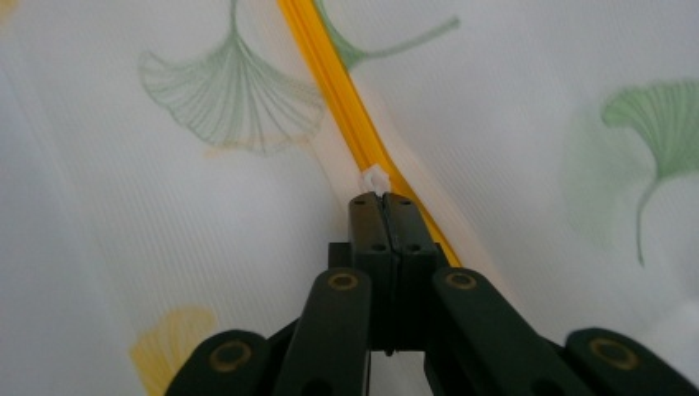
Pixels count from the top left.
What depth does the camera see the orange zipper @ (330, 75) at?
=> 12.5 centimetres
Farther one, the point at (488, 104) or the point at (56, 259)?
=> the point at (488, 104)
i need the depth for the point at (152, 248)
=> 11.4 centimetres
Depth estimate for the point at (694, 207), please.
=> 12.8 centimetres
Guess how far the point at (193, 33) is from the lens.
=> 12.0 centimetres
